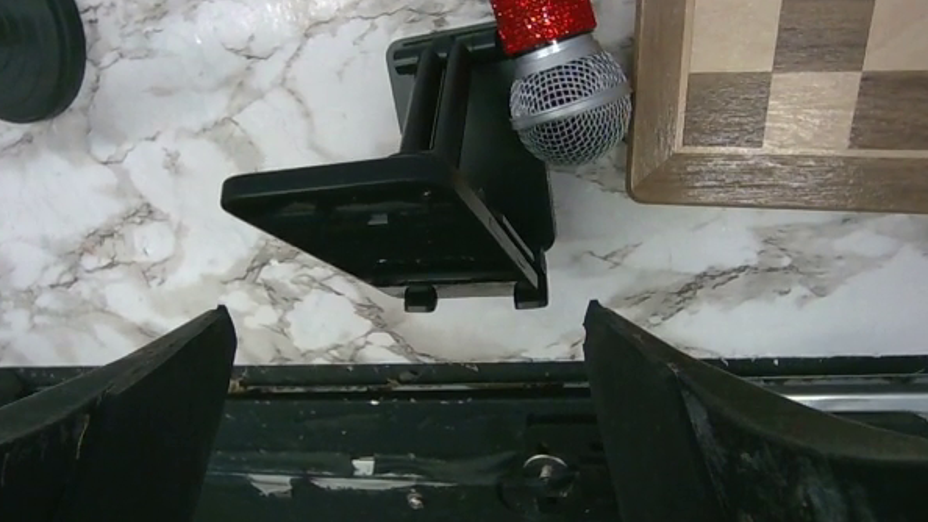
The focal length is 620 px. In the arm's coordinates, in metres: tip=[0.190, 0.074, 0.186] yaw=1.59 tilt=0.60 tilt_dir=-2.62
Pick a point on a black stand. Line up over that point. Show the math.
Black stand: at (7, 32)
Where the gripper would land: (469, 237)
Offset right in the picture ~ -0.298 m
Offset up in the picture ~ 0.062 m
Picture right, in the arm's axes = (cos(yaw), sin(yaw)) = (cos(1.59), sin(1.59)) = (-0.019, 1.000)
Picture up, in the arm's axes = (-sin(yaw), cos(yaw)) = (-1.000, -0.019)
Move = offset right * picture right + offset up * picture up = -0.298 * (-0.019, 1.000) + 0.062 * (-1.000, -0.019) = (-0.056, -0.299) m
Target = tip + move = (0.190, 0.074) + (-0.056, -0.299) = (0.134, -0.225) m
Distance to move = sqrt((-0.056)**2 + (-0.299)**2) = 0.304 m
Lined up to begin with (within 0.02 m)? 0.304 >= 0.02, so no
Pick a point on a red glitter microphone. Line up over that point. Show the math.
Red glitter microphone: at (572, 102)
Where the gripper would land: (469, 237)
Offset right in the picture ~ 0.025 m
Offset up in the picture ~ 0.037 m
Picture right, in the arm's axes = (cos(yaw), sin(yaw)) = (cos(1.59), sin(1.59)) = (-0.019, 1.000)
Picture up, in the arm's axes = (-sin(yaw), cos(yaw)) = (-1.000, -0.019)
Move = offset right * picture right + offset up * picture up = 0.025 * (-0.019, 1.000) + 0.037 * (-1.000, -0.019) = (-0.037, 0.024) m
Target = tip + move = (0.190, 0.074) + (-0.037, 0.024) = (0.153, 0.098) m
Distance to move = sqrt((-0.037)**2 + 0.024**2) = 0.044 m
Lined up to begin with (within 0.02 m)? 0.044 >= 0.02, so no
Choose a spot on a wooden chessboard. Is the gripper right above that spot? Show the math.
Wooden chessboard: at (783, 7)
Where the gripper would land: (469, 237)
Offset right in the picture ~ 0.098 m
Offset up in the picture ~ 0.071 m
Picture right, in the arm's axes = (cos(yaw), sin(yaw)) = (cos(1.59), sin(1.59)) = (-0.019, 1.000)
Picture up, in the arm's axes = (-sin(yaw), cos(yaw)) = (-1.000, -0.019)
Move = offset right * picture right + offset up * picture up = 0.098 * (-0.019, 1.000) + 0.071 * (-1.000, -0.019) = (-0.073, 0.097) m
Target = tip + move = (0.190, 0.074) + (-0.073, 0.097) = (0.117, 0.171) m
Distance to move = sqrt((-0.073)**2 + 0.097**2) = 0.121 m
Lined up (within 0.02 m)? 0.121 >= 0.02, so no
